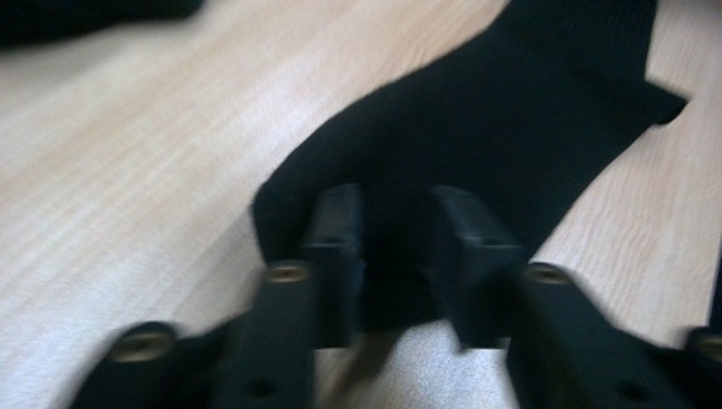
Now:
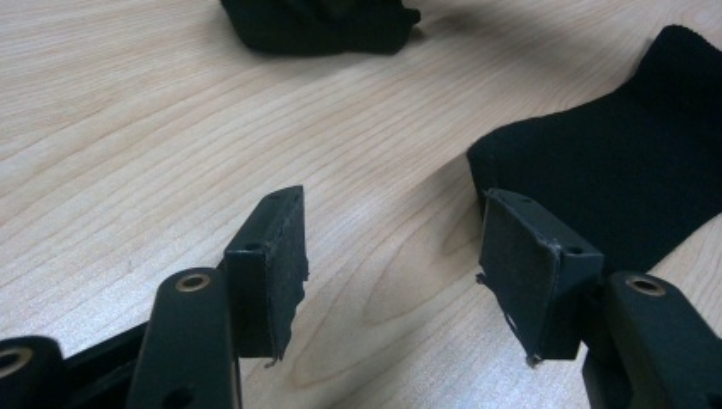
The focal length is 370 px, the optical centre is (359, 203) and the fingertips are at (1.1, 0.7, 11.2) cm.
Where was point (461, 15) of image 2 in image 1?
out of view
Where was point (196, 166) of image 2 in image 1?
out of view
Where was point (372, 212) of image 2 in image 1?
[140, 266]
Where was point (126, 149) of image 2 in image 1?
out of view
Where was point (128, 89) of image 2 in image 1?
out of view
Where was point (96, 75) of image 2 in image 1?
out of view
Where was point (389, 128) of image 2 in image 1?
[174, 134]
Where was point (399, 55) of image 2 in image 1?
[195, 17]
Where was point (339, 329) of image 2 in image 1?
out of view
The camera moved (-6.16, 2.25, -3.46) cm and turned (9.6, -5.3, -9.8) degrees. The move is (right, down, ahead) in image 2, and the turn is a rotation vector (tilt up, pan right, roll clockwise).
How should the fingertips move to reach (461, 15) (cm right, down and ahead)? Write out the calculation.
In image 1: out of view, so can't triangulate
Depth ≈ 24.0 cm
Right of the camera ≈ 6.7 cm
Down from the camera ≈ -12.4 cm
From the fingertips = (right, down, depth) - fingertips = (6.7, -12.4, 24.0) - (1.1, 0.7, 11.2) = (5.6, -13.1, 12.8) cm
If I closed now, would that point be between the fingertips? no
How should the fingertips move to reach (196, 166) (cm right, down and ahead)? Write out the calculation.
In image 1: out of view, so can't triangulate
Depth ≈ 14.0 cm
Right of the camera = (x - centre x) * depth / focal length = (196 - 359) * 14.0 / 370 = -6.2 cm
Down from the camera = (y - centre y) * depth / focal length = (166 - 203) * 14.0 / 370 = -1.4 cm
From the fingertips = (right, down, depth) - fingertips = (-6.2, -1.4, 14.0) - (1.1, 0.7, 11.2) = (-7.3, -2.1, 2.8) cm
If I closed now, would that point be between the fingertips? no
